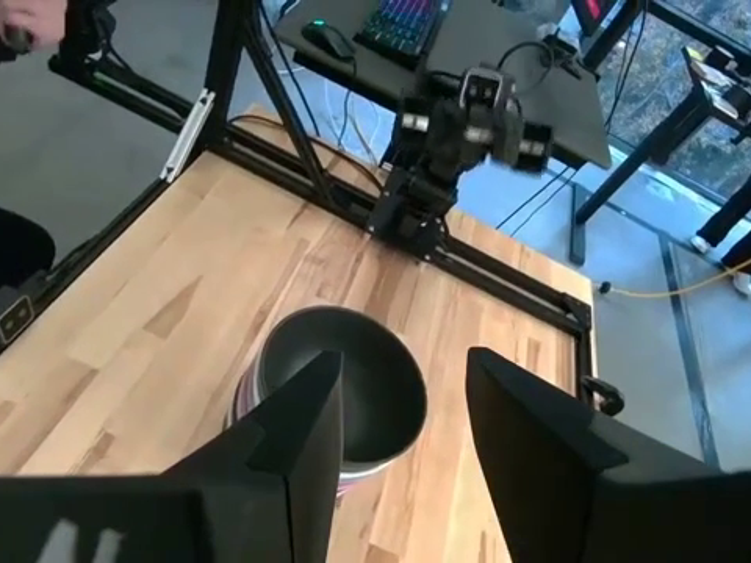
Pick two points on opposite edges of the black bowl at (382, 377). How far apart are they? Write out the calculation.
Actual span ≈ 15.0 cm
Edges: (281, 323), (414, 442)
Span in pixels = sqrt((414 - 281)^2 + (442 - 323)^2) = 178 px
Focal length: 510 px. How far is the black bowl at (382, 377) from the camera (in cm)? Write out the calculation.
Depth = focal length * actual span / span in pixels = 510 * 15.0 / 178 = 43.0 cm
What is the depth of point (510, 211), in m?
2.868
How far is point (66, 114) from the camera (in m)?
1.985
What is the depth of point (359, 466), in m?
0.398
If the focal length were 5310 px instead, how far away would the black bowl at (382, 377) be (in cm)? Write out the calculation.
Depth = focal length * actual span / span in pixels = 5310 * 15.0 / 178 = 447.5 cm
